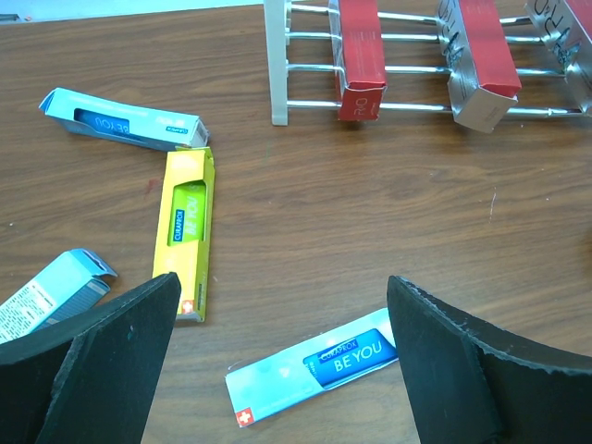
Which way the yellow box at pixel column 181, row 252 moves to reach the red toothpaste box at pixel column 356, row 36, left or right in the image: right.
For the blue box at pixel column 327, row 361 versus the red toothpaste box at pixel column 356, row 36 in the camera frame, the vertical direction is down.
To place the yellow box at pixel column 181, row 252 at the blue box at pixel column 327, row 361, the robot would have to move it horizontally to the right in the image.
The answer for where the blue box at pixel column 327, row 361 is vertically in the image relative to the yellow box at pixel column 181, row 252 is down.
